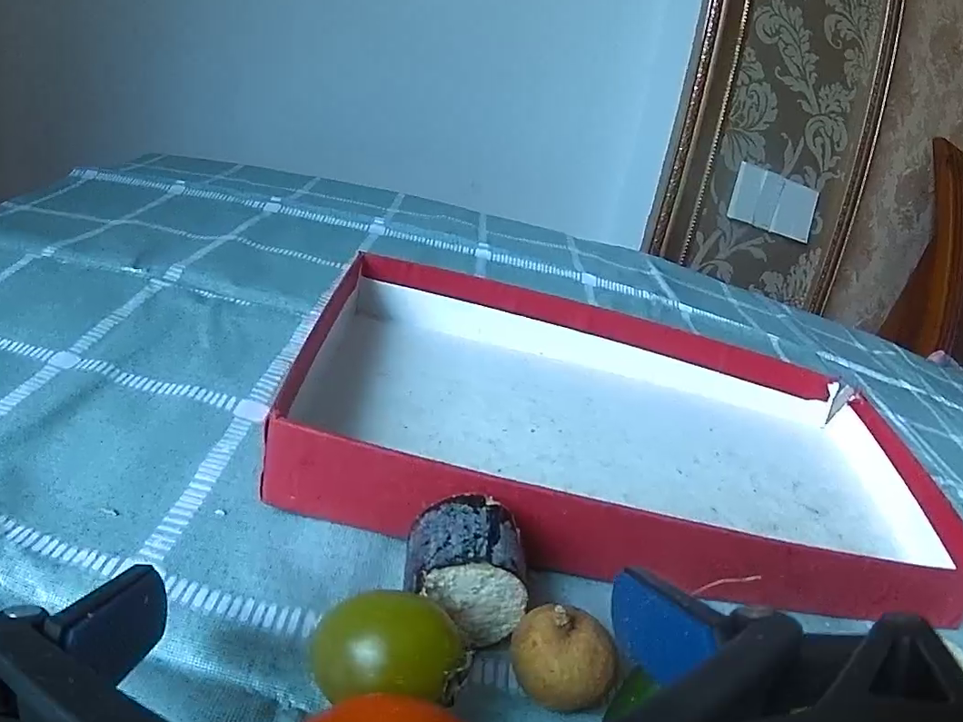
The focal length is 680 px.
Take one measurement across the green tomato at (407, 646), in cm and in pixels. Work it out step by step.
Real size: about 3.6 cm
Edge pixels: (310, 646), (465, 646)
Size in the image = 465 - 310 = 155 px
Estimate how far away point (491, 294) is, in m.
0.365
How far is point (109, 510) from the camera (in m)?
0.202
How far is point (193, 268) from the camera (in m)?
0.391
